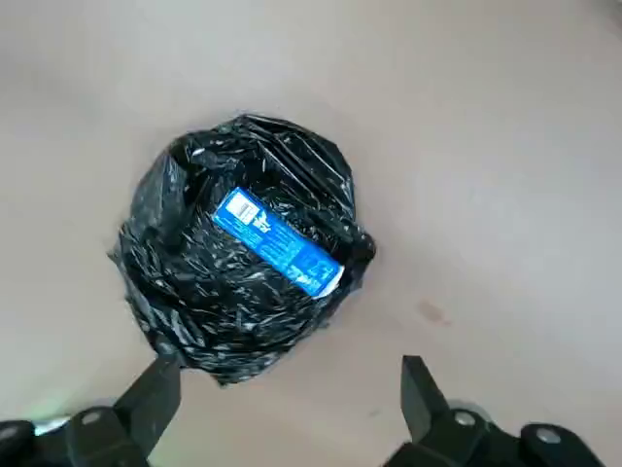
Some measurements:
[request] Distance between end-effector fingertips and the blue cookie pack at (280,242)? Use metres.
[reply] 0.338 m
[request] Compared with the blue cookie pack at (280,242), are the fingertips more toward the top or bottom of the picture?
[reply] bottom
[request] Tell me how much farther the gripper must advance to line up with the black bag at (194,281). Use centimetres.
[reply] 40.0 cm
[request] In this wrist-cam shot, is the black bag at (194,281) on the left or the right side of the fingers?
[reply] left
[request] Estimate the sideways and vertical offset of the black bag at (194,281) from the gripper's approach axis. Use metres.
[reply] left: 0.175 m, then down: 0.065 m
